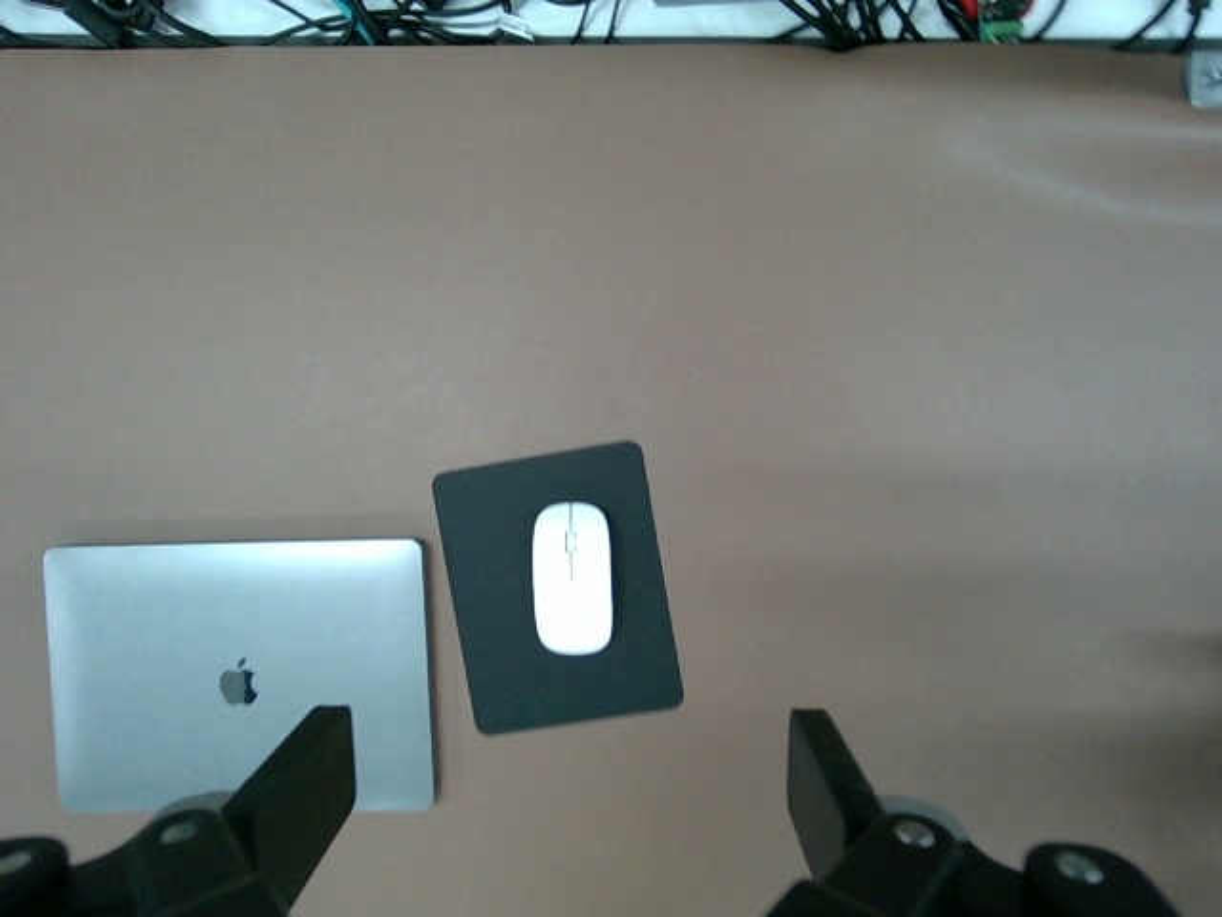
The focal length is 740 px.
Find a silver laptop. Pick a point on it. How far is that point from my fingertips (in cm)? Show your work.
Where the fingertips would meet: at (570, 746), depth: about 16.4 cm
Silver laptop: at (193, 650), depth: about 57.4 cm
Forward = object depth - fingertip depth = 57.4 - 16.4 = 41.0 cm
Right of the fingertips: about -32.1 cm
Down from the fingertips: about 8.1 cm
Distance = sqrt(forward^2 + right^2 + down^2) = sqrt(41.0^2 + (-32.1)^2 + 8.1^2) = 52.7 cm
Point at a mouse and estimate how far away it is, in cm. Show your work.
Position in the image: (569, 549)
Edge pixels: (572, 503), (572, 654)
Size in the image = 654 - 503 = 151 px
True size: about 11.4 cm
Depth = focal length * true size / size in the image = 740 * 11.4 / 151 = 55.9 cm
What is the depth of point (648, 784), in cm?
57.1
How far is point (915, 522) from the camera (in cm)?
55.6
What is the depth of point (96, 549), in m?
0.576
